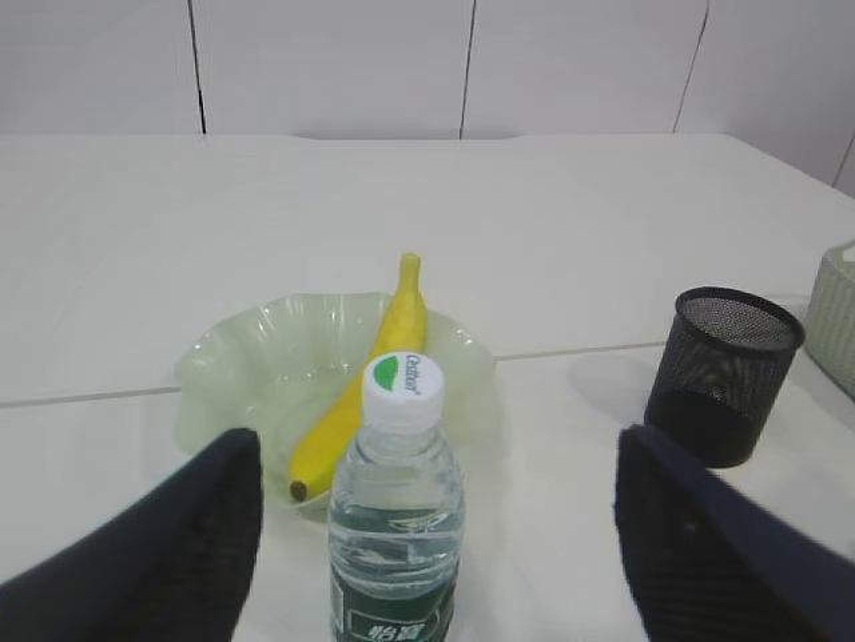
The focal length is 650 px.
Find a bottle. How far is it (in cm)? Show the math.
Pixel: (396, 534)
Edges: (331, 496), (462, 496)
Apparent size = 462 − 331 = 131 px
True size ≈ 5.5 cm
Distance from the camera = focal length × true size / apparent size = 650 × 5.5 / 131 = 27.3 cm
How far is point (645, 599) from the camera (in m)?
0.107
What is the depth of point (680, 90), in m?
1.142
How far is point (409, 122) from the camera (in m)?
1.051
